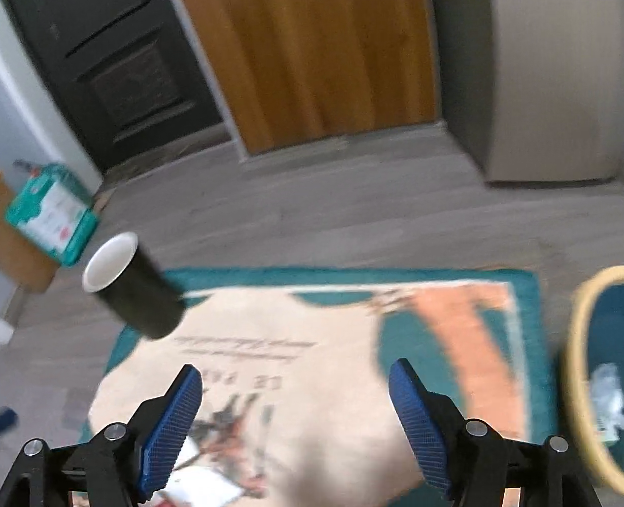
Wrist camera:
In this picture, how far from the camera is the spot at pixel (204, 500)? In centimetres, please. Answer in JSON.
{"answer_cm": 20}
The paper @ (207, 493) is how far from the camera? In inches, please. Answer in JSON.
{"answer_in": 8}
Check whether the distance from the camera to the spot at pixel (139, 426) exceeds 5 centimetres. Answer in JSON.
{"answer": true}
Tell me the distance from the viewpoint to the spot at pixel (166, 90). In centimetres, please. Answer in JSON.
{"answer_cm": 117}
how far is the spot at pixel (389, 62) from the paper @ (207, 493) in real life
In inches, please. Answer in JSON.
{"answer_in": 37}
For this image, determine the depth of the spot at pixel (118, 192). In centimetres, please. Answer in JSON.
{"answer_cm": 125}
